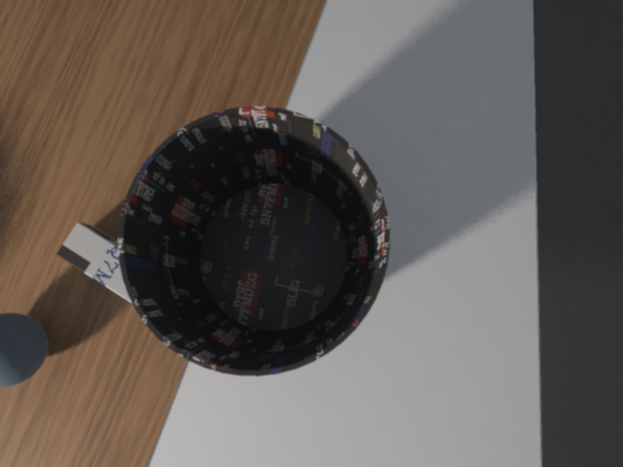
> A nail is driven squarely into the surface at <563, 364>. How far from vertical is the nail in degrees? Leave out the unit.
0
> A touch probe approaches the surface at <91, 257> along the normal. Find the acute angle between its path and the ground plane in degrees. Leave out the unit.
90
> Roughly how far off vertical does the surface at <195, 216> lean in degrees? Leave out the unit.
7
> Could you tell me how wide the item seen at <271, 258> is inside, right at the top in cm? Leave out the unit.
11
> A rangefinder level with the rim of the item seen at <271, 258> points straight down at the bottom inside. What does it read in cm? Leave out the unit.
11
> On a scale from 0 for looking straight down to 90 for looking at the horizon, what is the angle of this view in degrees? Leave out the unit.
7
